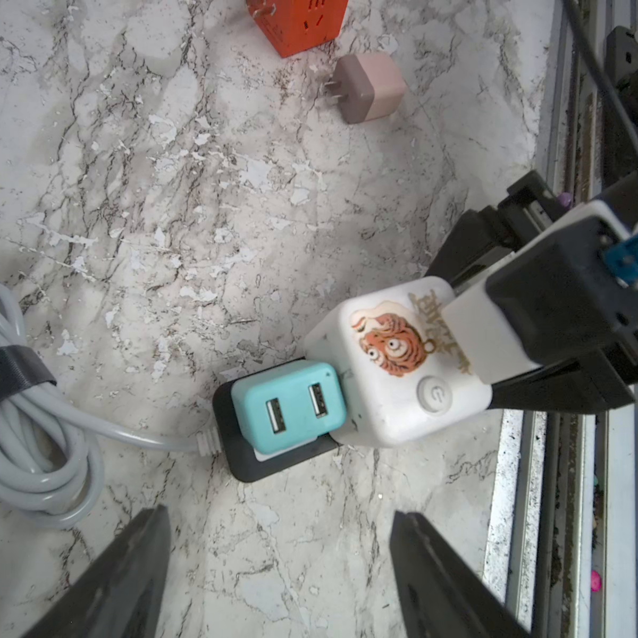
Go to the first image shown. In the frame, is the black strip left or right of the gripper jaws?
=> left
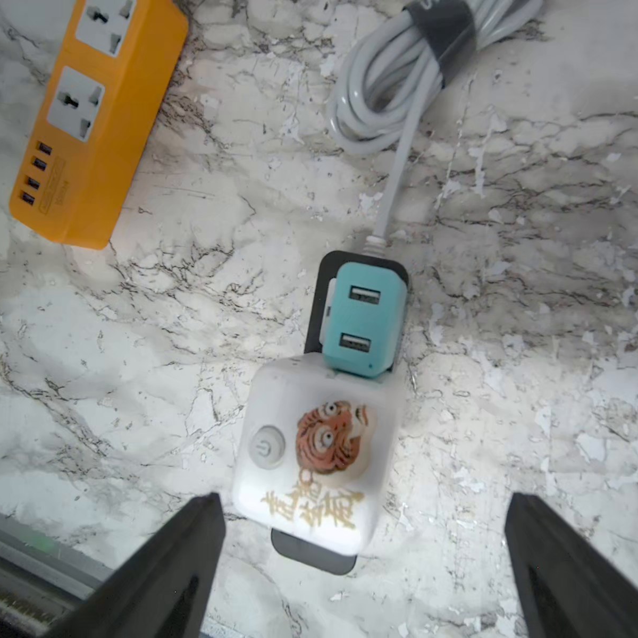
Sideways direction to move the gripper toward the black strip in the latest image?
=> right
